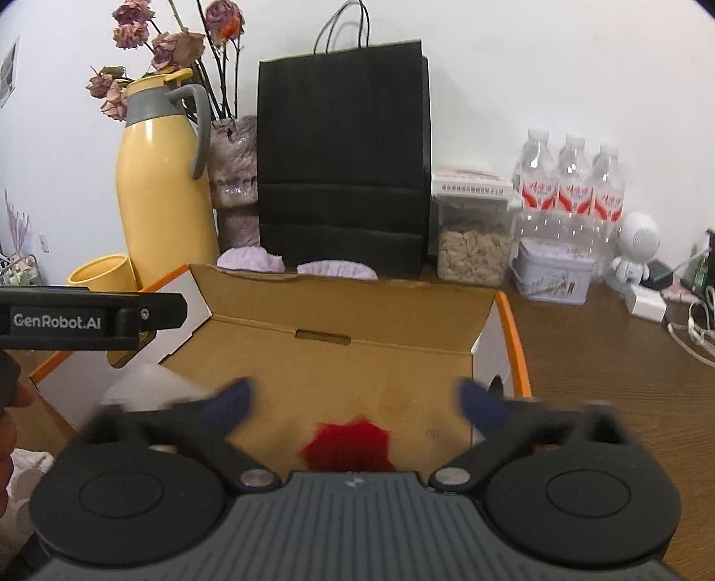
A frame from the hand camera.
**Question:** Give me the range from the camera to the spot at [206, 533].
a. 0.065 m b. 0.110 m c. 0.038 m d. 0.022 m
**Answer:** c.

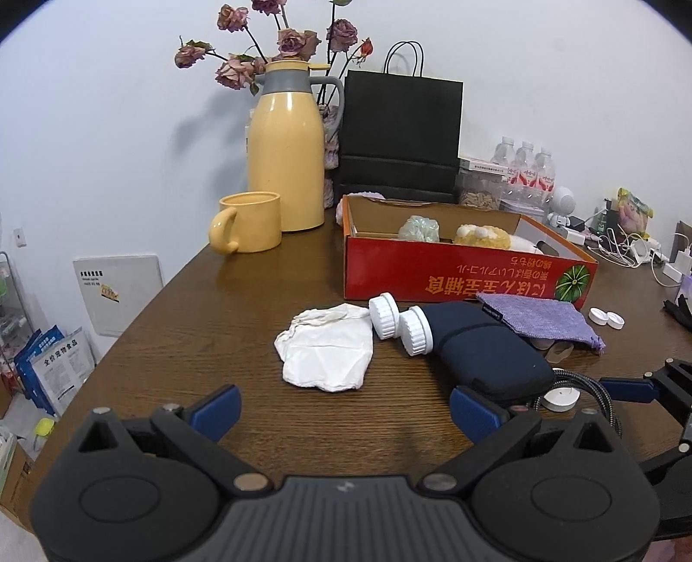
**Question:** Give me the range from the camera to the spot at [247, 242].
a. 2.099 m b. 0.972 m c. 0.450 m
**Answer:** c.

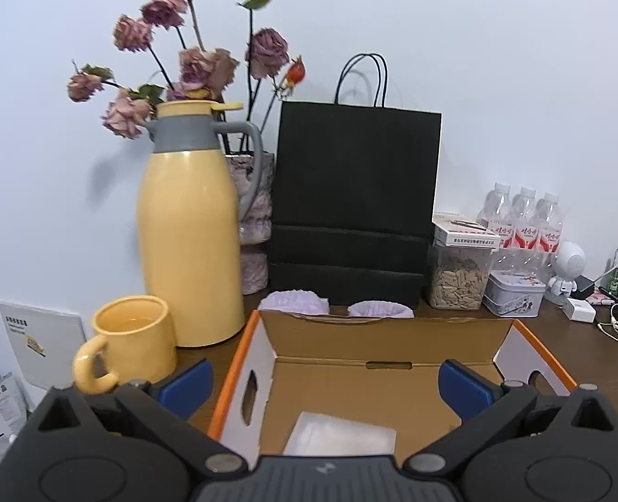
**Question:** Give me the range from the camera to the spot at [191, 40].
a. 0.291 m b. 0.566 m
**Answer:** b.

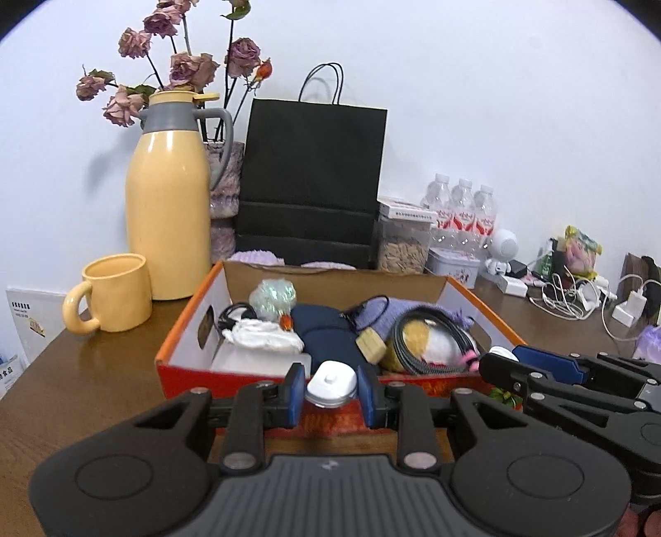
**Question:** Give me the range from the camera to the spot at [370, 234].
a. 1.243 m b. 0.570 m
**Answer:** b.

